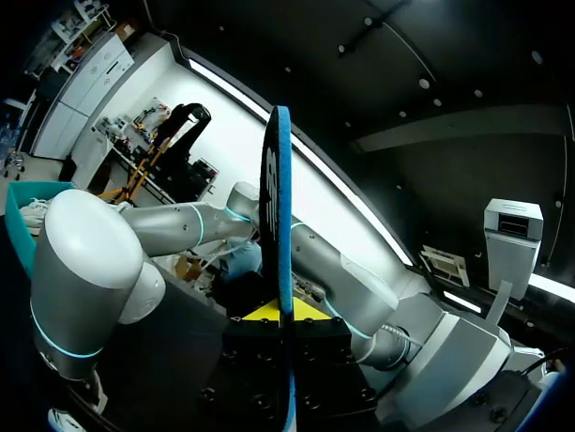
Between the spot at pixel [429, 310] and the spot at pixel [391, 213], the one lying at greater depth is the spot at pixel [391, 213].
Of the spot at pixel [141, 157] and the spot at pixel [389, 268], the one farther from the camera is the spot at pixel [389, 268].
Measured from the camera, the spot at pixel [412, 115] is 5 ft away.
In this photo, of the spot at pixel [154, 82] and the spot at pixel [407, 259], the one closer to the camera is the spot at pixel [154, 82].
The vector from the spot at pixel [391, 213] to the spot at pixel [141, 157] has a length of 14 ft.
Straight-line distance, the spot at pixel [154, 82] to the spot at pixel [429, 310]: 14 ft.
